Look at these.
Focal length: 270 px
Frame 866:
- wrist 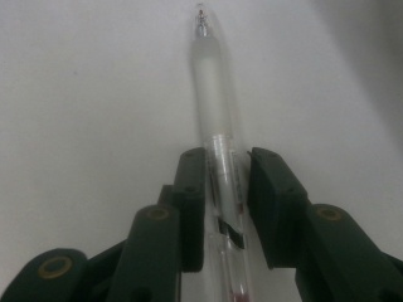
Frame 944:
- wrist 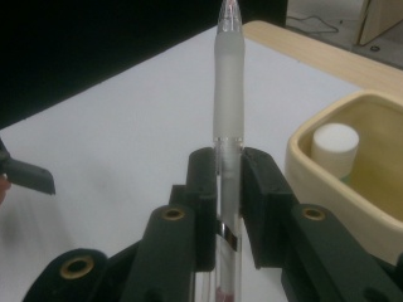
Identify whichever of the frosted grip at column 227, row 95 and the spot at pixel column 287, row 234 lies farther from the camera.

the frosted grip at column 227, row 95

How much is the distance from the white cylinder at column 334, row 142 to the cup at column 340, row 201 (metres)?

0.041m

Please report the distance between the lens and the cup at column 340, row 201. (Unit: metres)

0.135m

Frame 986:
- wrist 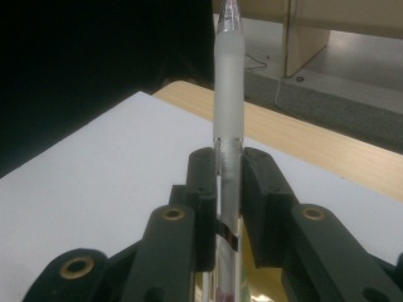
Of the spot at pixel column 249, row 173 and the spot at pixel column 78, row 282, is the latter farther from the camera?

no

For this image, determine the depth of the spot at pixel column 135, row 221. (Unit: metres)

0.324m

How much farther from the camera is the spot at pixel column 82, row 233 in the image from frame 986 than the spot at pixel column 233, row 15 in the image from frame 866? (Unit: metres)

0.207m

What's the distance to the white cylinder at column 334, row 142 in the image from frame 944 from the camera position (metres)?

0.161m

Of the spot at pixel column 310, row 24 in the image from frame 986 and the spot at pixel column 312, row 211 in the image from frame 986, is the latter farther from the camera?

no

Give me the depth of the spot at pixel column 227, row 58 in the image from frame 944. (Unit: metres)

0.090m

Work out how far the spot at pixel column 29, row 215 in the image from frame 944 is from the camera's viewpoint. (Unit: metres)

0.291m

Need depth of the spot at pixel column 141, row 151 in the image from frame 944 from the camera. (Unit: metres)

0.331m

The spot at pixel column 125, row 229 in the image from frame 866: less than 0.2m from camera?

yes

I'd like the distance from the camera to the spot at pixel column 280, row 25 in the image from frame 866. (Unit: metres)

0.115m

